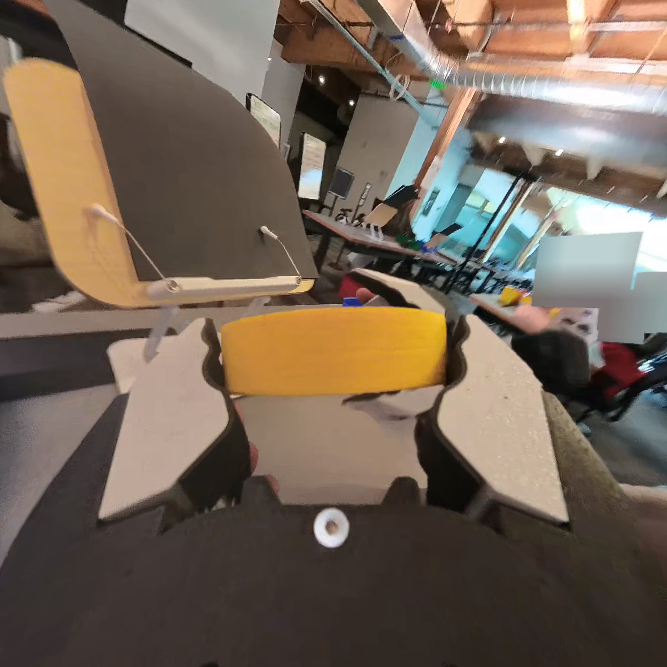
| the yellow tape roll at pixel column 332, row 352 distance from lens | 8.8 centimeters |
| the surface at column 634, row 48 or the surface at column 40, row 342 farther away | The surface at column 634, row 48 |
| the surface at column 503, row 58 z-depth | 337.4 centimeters |
